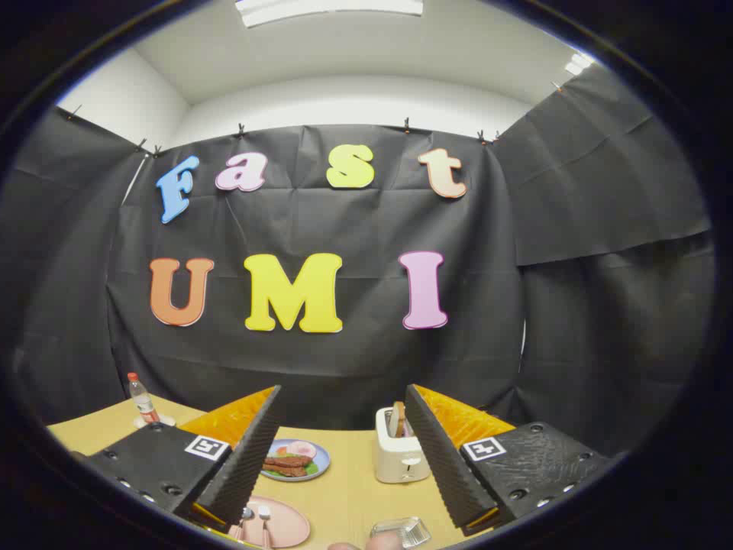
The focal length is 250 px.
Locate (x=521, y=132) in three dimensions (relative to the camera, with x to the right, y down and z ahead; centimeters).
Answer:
(64.1, -66.7, 67.2)

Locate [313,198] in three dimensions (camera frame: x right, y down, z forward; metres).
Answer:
(-0.191, -0.324, 0.848)

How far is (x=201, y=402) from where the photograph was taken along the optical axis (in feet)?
2.143

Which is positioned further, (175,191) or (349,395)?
(175,191)

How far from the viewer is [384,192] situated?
0.873m

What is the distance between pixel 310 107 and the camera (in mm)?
1137

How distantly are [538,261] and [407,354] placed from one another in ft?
1.935

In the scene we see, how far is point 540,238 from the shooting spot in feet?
2.237

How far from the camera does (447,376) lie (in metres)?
0.784

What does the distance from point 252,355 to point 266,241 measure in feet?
1.501

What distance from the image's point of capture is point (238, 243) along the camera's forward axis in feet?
2.618

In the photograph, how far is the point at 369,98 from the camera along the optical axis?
116.5cm

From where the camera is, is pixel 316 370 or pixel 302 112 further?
pixel 302 112

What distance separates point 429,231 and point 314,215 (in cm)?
41.5

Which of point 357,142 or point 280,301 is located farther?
point 357,142

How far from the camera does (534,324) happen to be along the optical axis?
69.8 centimetres

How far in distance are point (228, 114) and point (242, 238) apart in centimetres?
136.7
